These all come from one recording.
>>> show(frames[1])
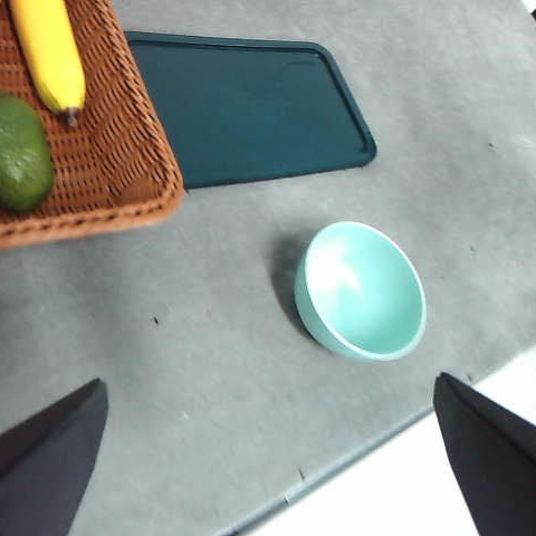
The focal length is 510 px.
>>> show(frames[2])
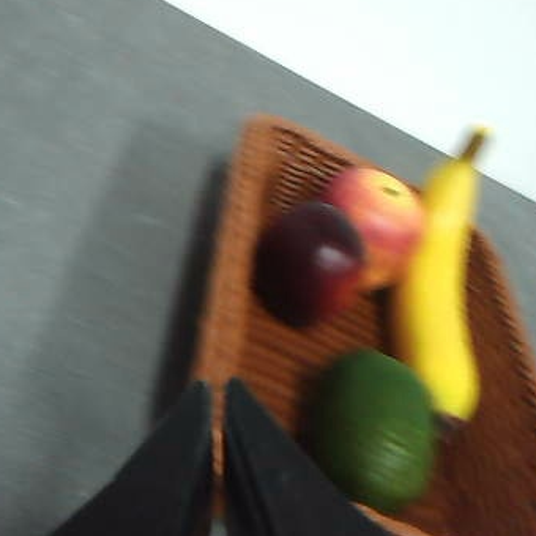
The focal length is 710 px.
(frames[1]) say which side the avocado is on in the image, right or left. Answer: Left.
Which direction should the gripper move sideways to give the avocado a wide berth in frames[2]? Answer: Left.
